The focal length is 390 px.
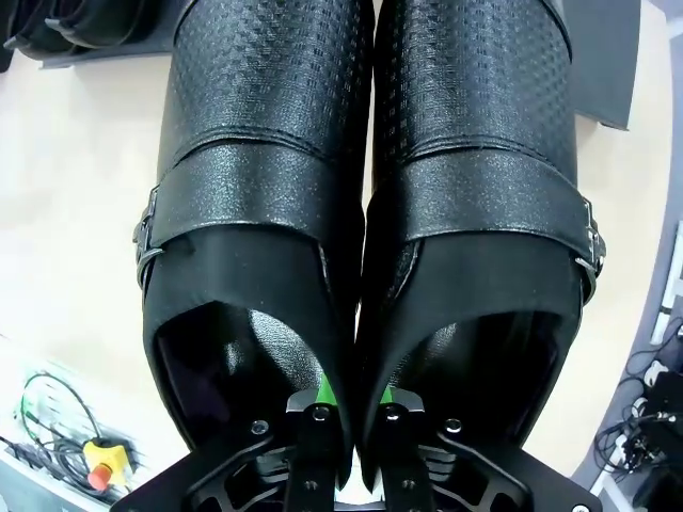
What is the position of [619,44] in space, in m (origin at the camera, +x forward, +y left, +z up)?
(0.220, -0.227, 0.180)

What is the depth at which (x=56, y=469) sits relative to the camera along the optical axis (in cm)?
61.3

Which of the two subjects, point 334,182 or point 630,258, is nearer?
point 334,182

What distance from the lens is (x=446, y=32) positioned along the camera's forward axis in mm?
94

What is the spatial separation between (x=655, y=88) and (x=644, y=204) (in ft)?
0.447

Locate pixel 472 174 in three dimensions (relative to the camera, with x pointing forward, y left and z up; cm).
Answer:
(8.5, -3.0, 2.1)

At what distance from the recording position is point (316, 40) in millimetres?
99

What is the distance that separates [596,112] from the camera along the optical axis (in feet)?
0.807

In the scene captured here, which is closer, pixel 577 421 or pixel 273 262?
pixel 273 262

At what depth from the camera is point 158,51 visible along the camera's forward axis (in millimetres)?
280

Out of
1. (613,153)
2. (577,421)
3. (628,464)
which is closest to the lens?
(613,153)

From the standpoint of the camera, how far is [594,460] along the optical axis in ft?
4.179

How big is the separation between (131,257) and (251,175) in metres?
0.354

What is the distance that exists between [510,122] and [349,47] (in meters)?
0.053

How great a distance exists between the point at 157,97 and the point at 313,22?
327mm

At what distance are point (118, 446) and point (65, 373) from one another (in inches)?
6.86

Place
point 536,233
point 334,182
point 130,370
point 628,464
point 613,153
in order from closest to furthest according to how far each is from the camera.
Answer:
1. point 536,233
2. point 334,182
3. point 613,153
4. point 130,370
5. point 628,464

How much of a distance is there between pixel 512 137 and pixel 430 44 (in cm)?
3.6

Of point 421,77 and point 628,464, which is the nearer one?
point 421,77

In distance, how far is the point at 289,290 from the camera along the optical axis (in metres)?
0.086

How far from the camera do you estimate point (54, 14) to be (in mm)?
193

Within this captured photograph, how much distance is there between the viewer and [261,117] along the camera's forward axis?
0.308ft

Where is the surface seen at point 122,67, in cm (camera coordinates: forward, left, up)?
(34.6, 24.8, 22.1)
